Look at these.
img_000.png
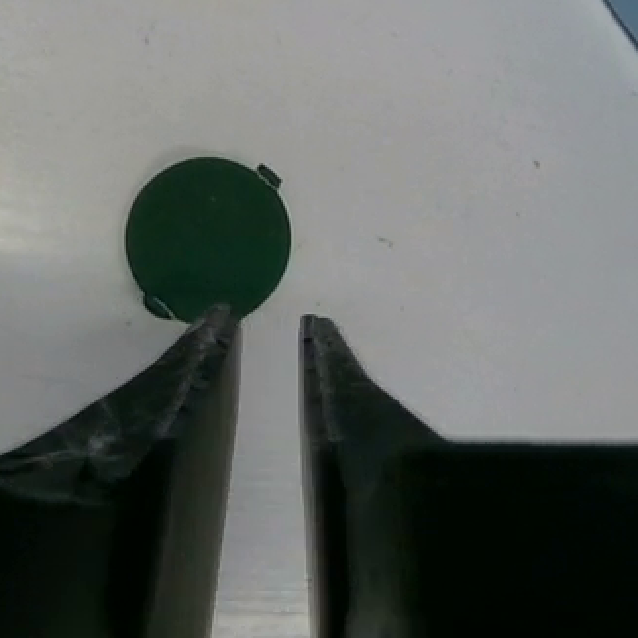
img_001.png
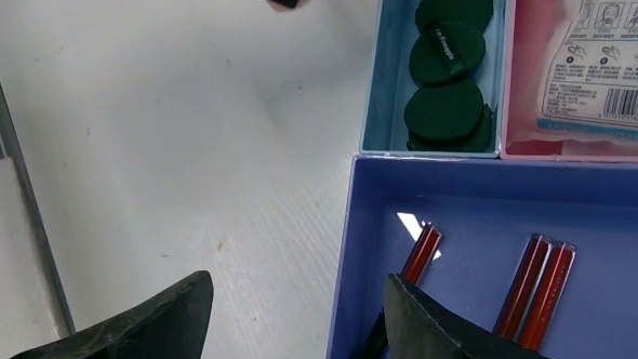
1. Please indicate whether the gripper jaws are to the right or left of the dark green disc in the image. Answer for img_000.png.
right
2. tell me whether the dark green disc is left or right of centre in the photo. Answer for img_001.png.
right
